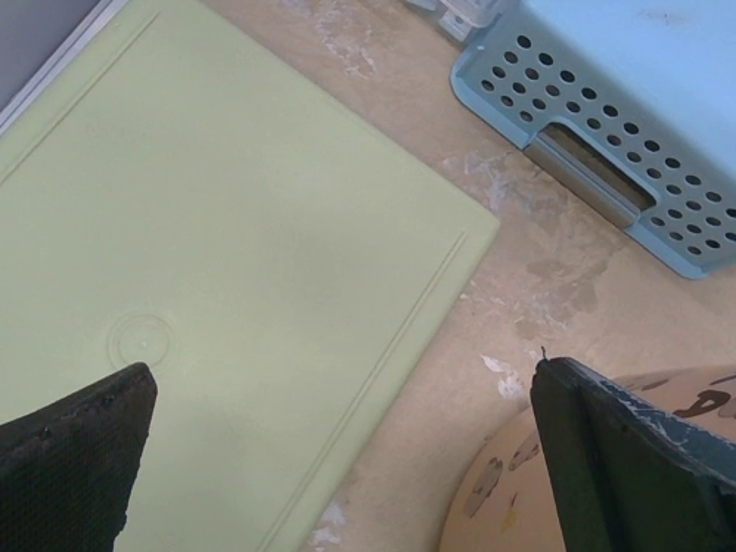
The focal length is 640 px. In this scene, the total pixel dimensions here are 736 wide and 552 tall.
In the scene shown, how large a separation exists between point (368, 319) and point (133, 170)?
113 millimetres

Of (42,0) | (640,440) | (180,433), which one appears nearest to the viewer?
(640,440)

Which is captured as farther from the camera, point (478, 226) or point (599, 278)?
point (599, 278)

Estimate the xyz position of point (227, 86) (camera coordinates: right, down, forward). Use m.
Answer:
(-0.060, -0.081, 0.272)

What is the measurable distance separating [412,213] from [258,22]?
171mm

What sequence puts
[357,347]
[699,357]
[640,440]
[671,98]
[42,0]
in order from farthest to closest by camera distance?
[699,357]
[42,0]
[671,98]
[357,347]
[640,440]

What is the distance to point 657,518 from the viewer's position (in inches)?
3.54

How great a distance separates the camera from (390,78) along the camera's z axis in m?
0.38

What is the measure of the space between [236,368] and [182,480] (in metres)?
0.05

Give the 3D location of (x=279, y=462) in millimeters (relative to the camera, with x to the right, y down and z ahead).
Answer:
(-35, 73, 251)

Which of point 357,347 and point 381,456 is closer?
point 357,347

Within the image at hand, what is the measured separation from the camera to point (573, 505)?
0.416 ft

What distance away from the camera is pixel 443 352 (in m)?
0.36

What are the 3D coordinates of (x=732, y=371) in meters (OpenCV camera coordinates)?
(0.127, 0.033, 0.217)

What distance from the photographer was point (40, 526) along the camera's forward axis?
0.323ft

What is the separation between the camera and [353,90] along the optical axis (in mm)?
373

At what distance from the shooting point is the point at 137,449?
0.454 feet

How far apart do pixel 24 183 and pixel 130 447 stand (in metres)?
0.16

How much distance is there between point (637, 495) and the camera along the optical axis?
3.78 inches

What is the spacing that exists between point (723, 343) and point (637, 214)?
0.10 metres

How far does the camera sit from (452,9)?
359 millimetres

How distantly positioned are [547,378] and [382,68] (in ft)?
0.92

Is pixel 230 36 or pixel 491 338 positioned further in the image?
pixel 491 338
